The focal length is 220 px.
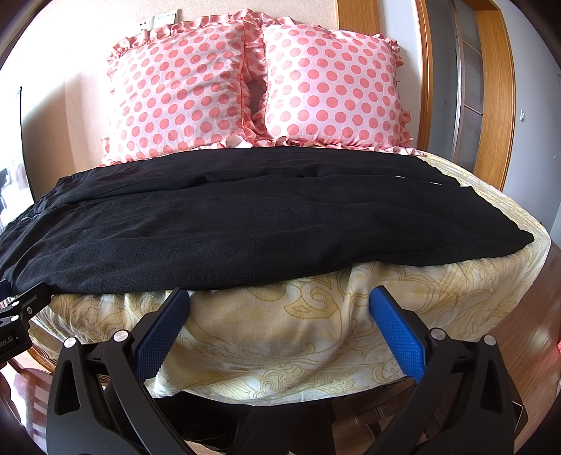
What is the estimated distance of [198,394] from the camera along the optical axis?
0.362 ft

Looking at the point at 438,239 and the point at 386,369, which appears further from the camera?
the point at 438,239

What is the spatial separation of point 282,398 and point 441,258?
0.157 metres

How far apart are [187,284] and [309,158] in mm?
286

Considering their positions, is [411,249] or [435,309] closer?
[435,309]

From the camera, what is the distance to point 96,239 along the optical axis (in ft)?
0.509

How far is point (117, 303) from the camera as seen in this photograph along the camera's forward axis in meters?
0.101

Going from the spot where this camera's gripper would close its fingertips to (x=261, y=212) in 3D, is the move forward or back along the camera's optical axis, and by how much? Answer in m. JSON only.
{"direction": "forward", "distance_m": 0.048}

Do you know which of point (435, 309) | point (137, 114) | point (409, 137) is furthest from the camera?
point (409, 137)

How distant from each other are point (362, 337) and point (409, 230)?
0.087m

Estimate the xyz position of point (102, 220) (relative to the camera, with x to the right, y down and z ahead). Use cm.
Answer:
(-20.7, -0.8, 18.8)

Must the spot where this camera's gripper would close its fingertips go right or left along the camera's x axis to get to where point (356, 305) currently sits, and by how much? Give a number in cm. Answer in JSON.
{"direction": "right", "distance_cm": 3.9}

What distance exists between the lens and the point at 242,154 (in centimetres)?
36.5

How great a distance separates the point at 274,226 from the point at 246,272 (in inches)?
2.06

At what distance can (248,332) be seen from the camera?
0.317 ft

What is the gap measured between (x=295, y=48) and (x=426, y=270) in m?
0.553

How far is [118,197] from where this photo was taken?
239 millimetres

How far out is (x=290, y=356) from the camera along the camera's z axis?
9.9 cm

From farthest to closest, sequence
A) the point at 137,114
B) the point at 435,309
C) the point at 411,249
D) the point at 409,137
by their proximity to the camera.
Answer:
the point at 409,137 > the point at 137,114 > the point at 411,249 > the point at 435,309

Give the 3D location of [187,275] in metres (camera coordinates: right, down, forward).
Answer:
(-0.052, 0.027, 0.111)

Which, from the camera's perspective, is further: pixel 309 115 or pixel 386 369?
pixel 309 115

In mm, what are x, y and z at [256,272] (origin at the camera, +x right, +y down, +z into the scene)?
(-13, 24, 113)

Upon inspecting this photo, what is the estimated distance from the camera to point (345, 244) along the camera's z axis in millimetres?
125

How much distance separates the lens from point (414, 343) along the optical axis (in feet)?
0.197

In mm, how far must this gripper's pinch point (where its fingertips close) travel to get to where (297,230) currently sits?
38

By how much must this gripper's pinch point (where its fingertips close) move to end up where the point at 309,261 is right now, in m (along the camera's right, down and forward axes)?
(0.015, -0.017, -0.012)

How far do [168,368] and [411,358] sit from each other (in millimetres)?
117
